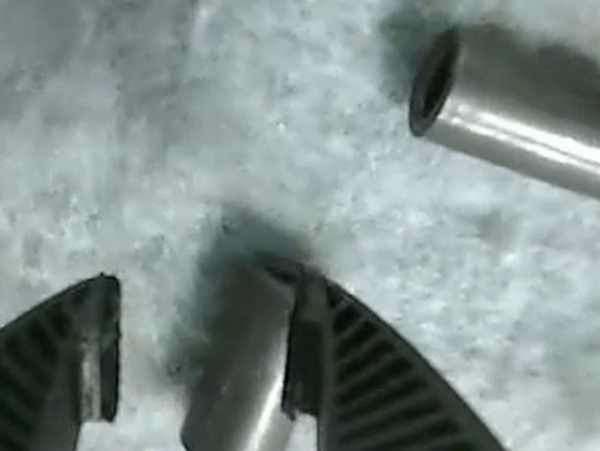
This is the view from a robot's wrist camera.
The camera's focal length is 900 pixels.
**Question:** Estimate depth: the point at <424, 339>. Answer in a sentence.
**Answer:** From the lens, the point at <424, 339> is about 166 mm away.

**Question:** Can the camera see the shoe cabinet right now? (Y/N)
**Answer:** N.

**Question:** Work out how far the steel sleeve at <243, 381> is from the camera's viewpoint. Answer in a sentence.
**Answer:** The picture puts the steel sleeve at <243, 381> at a depth of 150 mm.

